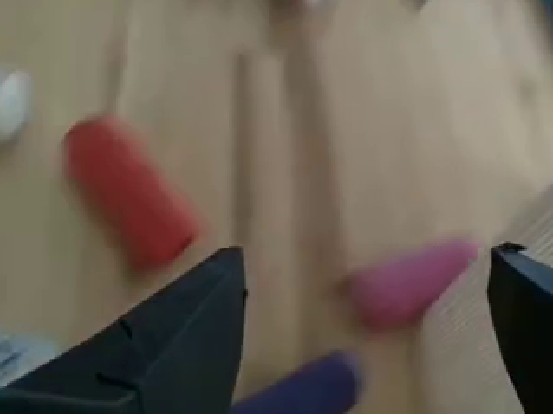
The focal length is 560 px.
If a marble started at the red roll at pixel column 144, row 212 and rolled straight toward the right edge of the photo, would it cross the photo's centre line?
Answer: yes
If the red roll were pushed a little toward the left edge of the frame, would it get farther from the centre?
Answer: yes
